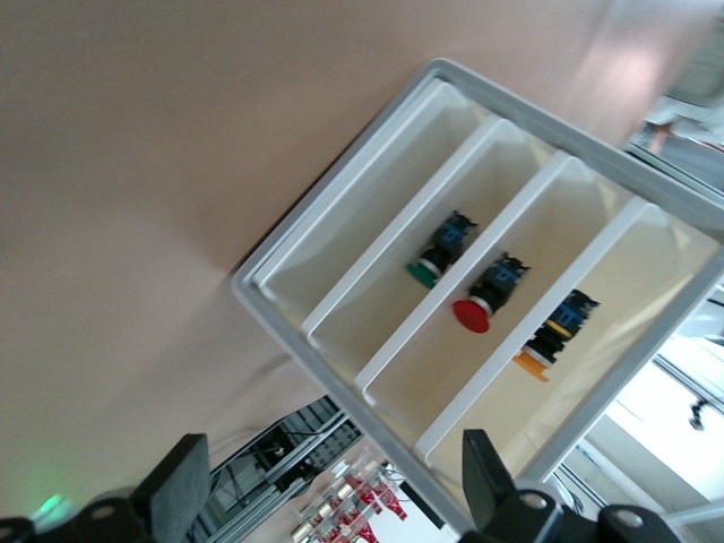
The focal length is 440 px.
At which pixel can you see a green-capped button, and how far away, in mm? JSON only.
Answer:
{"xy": [436, 253], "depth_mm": 432}

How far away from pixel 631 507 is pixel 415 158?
356 millimetres

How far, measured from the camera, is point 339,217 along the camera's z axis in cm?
40.7

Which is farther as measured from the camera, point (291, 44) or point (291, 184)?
point (291, 184)

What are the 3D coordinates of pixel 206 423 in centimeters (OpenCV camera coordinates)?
(-20.8, 19.3, 57.1)

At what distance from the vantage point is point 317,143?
0.372 m

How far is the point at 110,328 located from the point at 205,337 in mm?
109

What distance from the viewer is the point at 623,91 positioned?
92.9cm

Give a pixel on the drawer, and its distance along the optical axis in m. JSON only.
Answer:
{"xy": [634, 306], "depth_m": 0.447}

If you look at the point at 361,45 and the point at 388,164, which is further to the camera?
the point at 388,164

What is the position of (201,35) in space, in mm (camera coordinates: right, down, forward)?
(-93, -137, 247)

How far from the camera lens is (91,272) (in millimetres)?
296

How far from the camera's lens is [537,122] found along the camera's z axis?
34.6cm

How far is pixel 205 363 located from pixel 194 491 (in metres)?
0.357

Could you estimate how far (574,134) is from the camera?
0.331 meters

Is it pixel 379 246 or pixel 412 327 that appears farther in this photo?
pixel 379 246

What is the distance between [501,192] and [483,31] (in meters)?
0.162

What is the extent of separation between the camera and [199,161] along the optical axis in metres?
0.300

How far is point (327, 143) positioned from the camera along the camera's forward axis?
1.250ft
